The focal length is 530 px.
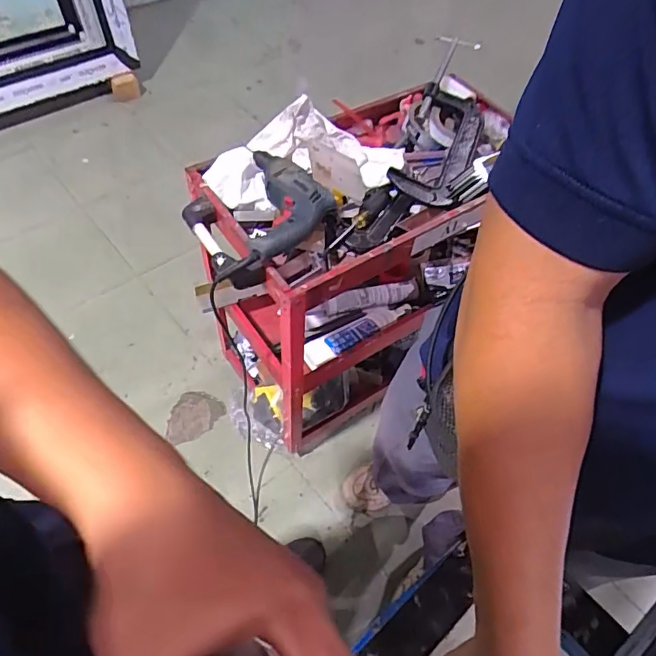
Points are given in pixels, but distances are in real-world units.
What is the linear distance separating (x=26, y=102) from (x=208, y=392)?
1.612 metres

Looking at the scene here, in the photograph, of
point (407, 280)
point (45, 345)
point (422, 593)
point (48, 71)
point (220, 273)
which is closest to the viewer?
point (45, 345)

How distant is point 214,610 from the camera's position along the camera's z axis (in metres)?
0.198

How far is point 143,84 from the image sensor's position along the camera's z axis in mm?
2321

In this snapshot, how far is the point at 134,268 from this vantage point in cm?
178.2

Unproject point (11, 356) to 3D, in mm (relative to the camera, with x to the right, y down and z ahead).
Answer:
(-143, 13, 237)

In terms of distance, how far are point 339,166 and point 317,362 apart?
15.72 inches

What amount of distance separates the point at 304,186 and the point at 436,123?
0.400 meters

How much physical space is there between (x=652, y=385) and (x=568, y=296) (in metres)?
0.094

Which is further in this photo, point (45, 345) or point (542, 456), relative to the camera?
point (542, 456)

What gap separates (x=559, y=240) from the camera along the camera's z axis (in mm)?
254

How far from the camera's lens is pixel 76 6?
2227 mm

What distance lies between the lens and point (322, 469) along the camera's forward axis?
1.384m

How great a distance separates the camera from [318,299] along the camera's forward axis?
2.753ft

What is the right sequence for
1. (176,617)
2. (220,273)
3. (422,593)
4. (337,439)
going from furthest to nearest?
(337,439), (220,273), (422,593), (176,617)

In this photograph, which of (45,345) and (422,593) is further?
(422,593)

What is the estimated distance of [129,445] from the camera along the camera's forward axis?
23.4 centimetres

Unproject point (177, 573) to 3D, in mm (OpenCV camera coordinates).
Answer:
(-58, 94, 202)

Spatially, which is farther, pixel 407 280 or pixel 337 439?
pixel 337 439

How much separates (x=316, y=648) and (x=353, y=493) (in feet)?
3.762

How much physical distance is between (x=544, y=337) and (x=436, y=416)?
0.870 feet

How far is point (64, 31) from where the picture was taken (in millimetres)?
2288

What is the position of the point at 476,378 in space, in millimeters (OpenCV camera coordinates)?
(84, 28, 295)
